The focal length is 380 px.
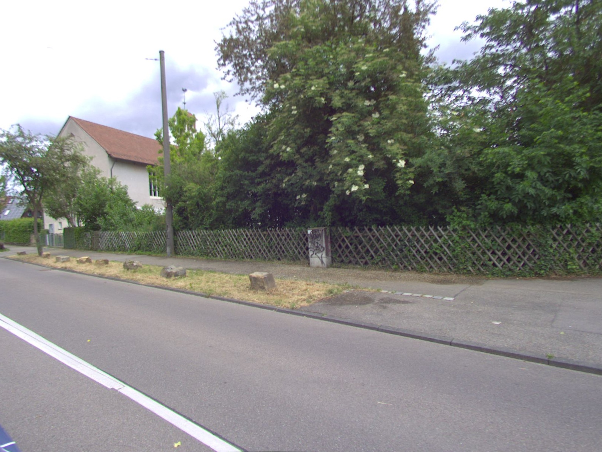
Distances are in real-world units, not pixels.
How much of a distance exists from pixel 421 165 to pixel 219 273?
6367 millimetres

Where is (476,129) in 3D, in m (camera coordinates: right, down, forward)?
(4.09, -2.19, 9.12)

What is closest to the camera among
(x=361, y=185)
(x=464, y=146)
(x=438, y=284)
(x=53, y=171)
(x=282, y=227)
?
(x=438, y=284)

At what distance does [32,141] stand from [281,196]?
14284 millimetres

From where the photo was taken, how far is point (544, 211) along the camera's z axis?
356 inches

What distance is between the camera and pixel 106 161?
42.2 metres

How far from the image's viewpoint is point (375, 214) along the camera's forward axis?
428 inches

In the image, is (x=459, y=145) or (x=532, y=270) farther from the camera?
(x=459, y=145)

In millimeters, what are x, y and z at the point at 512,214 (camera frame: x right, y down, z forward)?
(4791, -261, 8907)

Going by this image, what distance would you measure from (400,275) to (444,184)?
8.57ft

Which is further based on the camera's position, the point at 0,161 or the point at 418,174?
the point at 0,161

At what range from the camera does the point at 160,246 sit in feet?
58.5

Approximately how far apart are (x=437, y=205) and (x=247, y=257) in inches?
274

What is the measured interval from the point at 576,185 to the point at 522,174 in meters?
1.47

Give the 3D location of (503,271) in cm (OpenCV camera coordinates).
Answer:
(468, 102, 906)

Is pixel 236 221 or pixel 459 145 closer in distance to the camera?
pixel 459 145

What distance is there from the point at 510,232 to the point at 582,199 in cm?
231

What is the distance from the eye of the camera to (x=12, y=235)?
37.2 m

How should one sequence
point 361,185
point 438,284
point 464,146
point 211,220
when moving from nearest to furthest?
point 438,284 → point 464,146 → point 361,185 → point 211,220

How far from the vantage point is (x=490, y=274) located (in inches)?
358

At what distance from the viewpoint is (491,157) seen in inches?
350

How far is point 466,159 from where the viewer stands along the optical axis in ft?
32.6

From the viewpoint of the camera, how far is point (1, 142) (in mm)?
18321
